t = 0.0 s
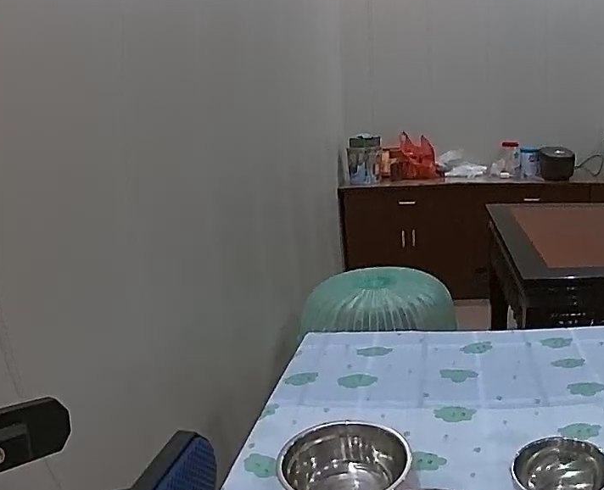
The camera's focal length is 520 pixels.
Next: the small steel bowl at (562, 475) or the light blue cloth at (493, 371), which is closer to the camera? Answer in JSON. {"value": "small steel bowl"}
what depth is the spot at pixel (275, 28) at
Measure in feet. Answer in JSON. {"value_ft": 6.3}
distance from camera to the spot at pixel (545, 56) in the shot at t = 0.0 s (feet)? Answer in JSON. {"value_ft": 10.1}
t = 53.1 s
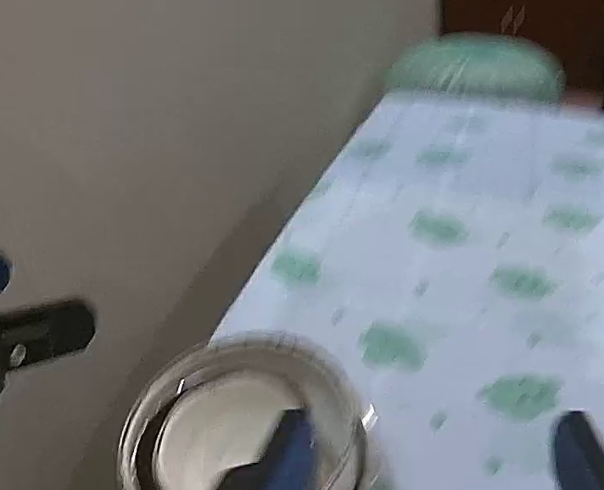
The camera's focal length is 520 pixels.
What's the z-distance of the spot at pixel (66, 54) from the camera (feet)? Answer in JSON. {"value_ft": 1.9}
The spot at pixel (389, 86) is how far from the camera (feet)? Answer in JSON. {"value_ft": 5.0}
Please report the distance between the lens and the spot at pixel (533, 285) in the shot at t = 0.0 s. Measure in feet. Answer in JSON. {"value_ft": 4.0}
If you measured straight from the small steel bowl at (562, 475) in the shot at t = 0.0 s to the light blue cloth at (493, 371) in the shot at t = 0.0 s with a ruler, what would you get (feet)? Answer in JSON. {"value_ft": 1.1}
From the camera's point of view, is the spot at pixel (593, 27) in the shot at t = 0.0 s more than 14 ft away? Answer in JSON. {"value": false}
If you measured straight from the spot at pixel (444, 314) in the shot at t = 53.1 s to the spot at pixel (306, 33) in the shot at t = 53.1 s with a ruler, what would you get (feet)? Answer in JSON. {"value_ft": 3.1}
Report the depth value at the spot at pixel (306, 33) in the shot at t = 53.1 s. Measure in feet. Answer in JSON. {"value_ft": 3.9}
